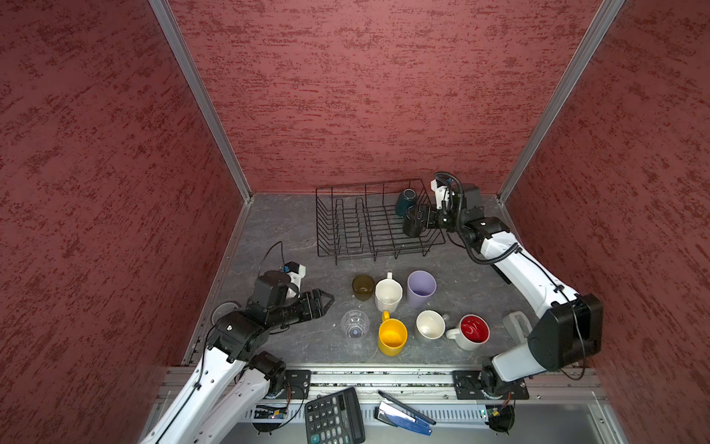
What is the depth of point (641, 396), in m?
0.649
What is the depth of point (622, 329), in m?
0.696
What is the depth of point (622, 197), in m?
0.703
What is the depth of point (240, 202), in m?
1.255
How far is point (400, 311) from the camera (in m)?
0.896
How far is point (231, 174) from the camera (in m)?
1.146
